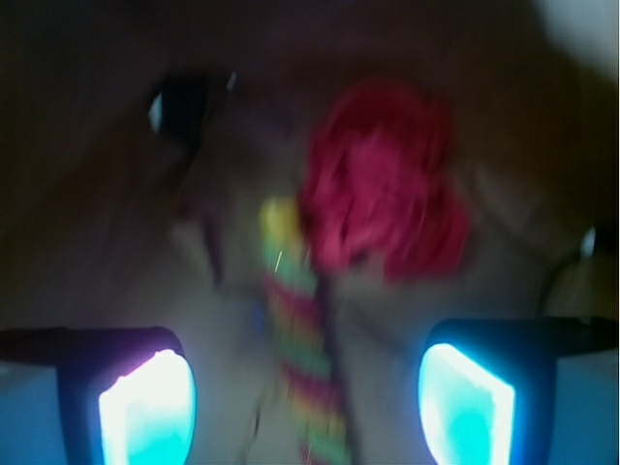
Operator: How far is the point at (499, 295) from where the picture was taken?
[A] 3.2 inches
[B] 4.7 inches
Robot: B
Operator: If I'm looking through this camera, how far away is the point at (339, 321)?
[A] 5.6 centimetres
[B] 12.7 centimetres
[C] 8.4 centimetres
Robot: B
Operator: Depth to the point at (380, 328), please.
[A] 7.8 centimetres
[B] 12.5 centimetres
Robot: B
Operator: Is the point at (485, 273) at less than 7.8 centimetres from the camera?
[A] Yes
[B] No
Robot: B
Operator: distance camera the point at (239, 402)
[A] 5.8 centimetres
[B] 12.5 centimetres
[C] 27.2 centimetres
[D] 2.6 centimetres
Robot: B
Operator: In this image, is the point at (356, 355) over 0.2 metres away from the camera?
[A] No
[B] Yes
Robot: A
